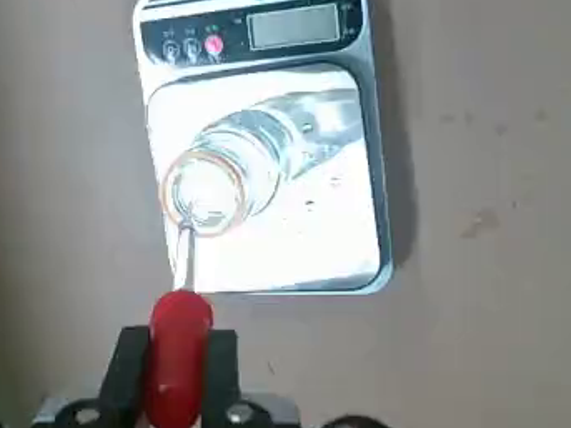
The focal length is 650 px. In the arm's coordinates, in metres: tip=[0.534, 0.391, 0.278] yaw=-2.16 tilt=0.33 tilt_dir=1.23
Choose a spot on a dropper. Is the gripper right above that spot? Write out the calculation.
Dropper: pixel (177, 373)
Spot straight below the gripper: (332, 150)
Error right in the image ≈ 0.006 m (as if seen from straight overhead; perspective puts the point's pixel left of the landing spot)
Error up in the image ≈ 0.007 m (as if seen from straight overhead; perspective puts the point's pixel below the landing spot)
Image right, in the arm's axes = (cos(yaw), sin(yaw)) = (cos(-2.16), sin(-2.16)) = (-0.556, -0.831)
Image up, in the arm's axes = (-sin(yaw), cos(yaw)) = (0.831, -0.556)
Move = error right × image right + error up × image up = 0.006 × (-0.556, -0.831) + 0.007 × (0.831, -0.556) = (0.002, -0.009) m
Goal = tip + move = (0.534, 0.391) + (0.002, -0.009) = (0.536, 0.382) m
Distance to move = √(0.002² + (-0.009)²) = 0.009 m
Lined up (within 0.02 m)? 0.009 < 0.02, so yes
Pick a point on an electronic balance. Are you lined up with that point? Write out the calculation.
Electronic balance: pixel (323, 248)
Spot straight below the gripper: (332, 150)
Error right in the image ≈ -0.004 m
Error up in the image ≈ -0.063 m
Image right, in the arm's axes = (cos(yaw), sin(yaw)) = (cos(-2.16), sin(-2.16)) = (-0.556, -0.831)
Image up, in the arm's axes = (-sin(yaw), cos(yaw)) = (0.831, -0.556)
Move = error right × image right + error up × image up = -0.004 × (-0.556, -0.831) + (-0.063) × (0.831, -0.556) = (-0.050, 0.038) m
Goal = tip + move = (0.534, 0.391) + (-0.050, 0.038) = (0.484, 0.429) m
Distance to move = √((-0.050)² + 0.038²) = 0.063 m
Lined up (within 0.02 m)? 0.063 ≥ 0.02, so no
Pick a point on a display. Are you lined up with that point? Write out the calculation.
Display: pixel (293, 29)
Spot straight below the gripper: (332, 150)
Error right in the image ≈ -0.026 m
Error up in the image ≈ 0.070 m
Image right, in the arm's axes = (cos(yaw), sin(yaw)) = (cos(-2.16), sin(-2.16)) = (-0.556, -0.831)
Image up, in the arm's axes = (-sin(yaw), cos(yaw)) = (0.831, -0.556)
Move = error right × image right + error up × image up = -0.026 × (-0.556, -0.831) + 0.070 × (0.831, -0.556) = (0.073, -0.017) m
Goal = tip + move = (0.534, 0.391) + (0.073, -0.017) = (0.607, 0.374) m
Distance to move = √(0.073² + (-0.017)²) = 0.075 m
Lined up (within 0.02 m)? 0.075 ≥ 0.02, so no
